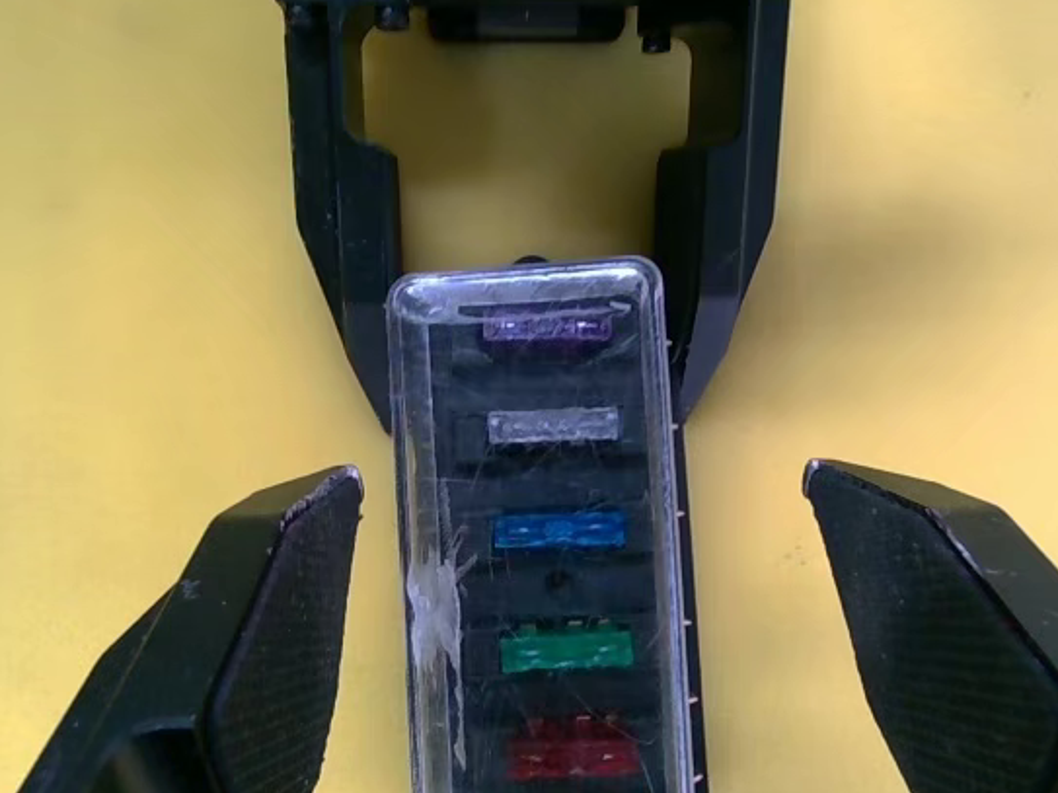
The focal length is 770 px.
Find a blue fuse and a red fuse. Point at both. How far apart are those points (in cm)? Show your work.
Blue fuse: at (564, 528), depth ~ 11.6 cm
Red fuse: at (581, 747), depth ~ 11.3 cm
Difference across the image ~ 3.2 cm
Depth difference = 11.6 - 11.3 = 0.3 cm
Total distance = sqrt(difference across the image**2 + depth difference**2) = sqrt(3.2**2 + 0.3**2) = 3.2 cm
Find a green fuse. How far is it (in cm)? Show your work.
Location: (603, 645)
Edge pixels: (502, 650), (632, 643)
Apparent size = sqrt((632 - 502)**2 + (650 - 643)**2) = 130 px
Actual size ~ 2.0 cm
Distance = focal length * actual size / apparent size = 770 * 2.0 / 130 = 11.8 cm
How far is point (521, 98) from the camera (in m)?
0.15
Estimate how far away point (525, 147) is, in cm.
15.1
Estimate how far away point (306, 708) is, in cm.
7.8
